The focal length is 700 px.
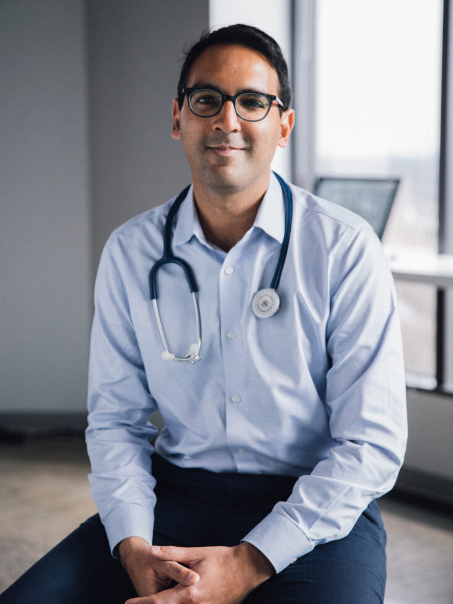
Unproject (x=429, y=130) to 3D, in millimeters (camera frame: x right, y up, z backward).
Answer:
(732, 621, -2531)

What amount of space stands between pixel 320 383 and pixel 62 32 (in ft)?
7.39

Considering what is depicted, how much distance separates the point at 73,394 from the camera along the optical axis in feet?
10.3

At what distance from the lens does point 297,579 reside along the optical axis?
1125mm

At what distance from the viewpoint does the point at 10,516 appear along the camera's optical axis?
94.7 inches

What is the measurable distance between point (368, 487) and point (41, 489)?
5.78 feet

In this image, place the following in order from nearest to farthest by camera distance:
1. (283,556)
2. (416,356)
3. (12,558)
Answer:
(283,556) < (12,558) < (416,356)

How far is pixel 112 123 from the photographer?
286 cm

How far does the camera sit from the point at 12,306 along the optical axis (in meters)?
3.11

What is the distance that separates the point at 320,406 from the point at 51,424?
211 centimetres

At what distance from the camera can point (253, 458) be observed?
132 cm

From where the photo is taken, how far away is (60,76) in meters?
2.99

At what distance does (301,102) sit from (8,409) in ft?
6.08

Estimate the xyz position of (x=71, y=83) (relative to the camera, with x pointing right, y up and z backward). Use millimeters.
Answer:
(-663, 936, -2992)

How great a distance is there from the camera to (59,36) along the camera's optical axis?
296 cm

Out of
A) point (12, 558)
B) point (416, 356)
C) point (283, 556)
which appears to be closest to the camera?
point (283, 556)

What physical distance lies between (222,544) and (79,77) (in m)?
2.31

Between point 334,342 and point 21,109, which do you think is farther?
point 21,109

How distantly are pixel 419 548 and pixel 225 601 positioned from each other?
126 cm

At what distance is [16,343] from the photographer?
313 cm

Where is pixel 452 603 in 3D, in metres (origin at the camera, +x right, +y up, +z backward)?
(0.60, -0.81, -1.89)

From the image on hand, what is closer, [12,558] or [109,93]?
[12,558]

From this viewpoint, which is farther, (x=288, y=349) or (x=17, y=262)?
(x=17, y=262)
